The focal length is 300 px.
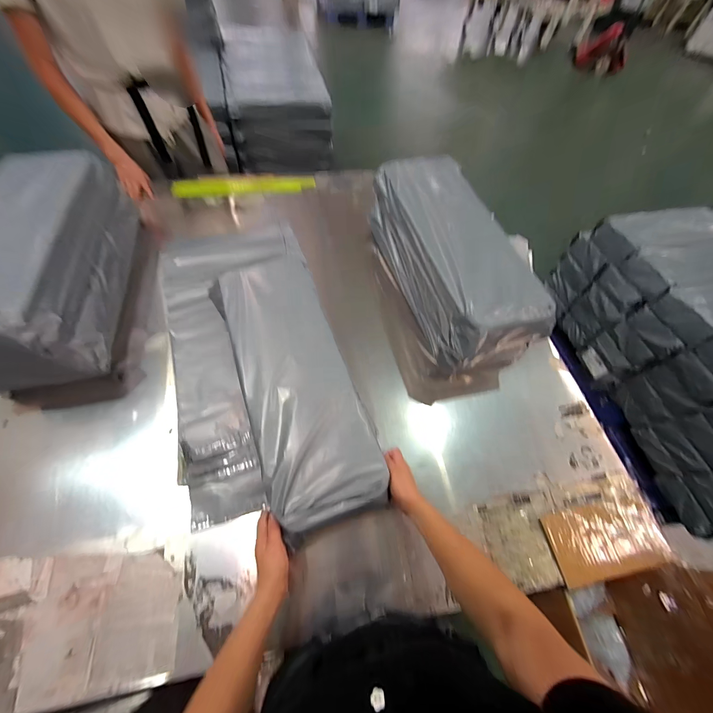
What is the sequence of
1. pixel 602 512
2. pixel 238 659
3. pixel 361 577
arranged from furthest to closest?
pixel 602 512, pixel 361 577, pixel 238 659

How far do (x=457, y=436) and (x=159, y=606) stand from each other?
621mm

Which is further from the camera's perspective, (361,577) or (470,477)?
(470,477)

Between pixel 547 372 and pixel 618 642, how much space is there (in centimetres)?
67.1

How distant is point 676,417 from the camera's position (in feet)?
4.19

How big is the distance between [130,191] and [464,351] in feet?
4.21

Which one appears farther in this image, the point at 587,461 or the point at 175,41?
the point at 175,41

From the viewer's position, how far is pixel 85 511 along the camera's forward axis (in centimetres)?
55.1

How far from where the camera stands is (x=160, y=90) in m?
1.09

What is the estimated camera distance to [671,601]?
1.988ft

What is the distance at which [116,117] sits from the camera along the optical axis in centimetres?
108.1

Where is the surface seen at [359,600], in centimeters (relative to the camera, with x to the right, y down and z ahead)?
(0.4, 42.7, 52.5)

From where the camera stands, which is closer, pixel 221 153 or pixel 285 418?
pixel 285 418

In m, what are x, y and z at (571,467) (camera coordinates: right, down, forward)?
(0.484, 0.250, 0.674)

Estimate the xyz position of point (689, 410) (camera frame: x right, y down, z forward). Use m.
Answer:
(1.368, 0.222, 1.229)

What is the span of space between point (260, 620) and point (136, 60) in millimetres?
1600

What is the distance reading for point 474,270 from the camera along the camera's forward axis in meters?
0.63

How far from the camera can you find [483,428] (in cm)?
68.4

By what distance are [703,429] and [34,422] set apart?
220.3 cm

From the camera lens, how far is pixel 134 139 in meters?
1.15

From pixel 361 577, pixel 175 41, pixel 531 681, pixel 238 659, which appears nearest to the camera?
pixel 531 681

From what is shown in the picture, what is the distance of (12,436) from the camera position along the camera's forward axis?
67.3 centimetres

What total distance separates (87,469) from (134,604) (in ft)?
0.89
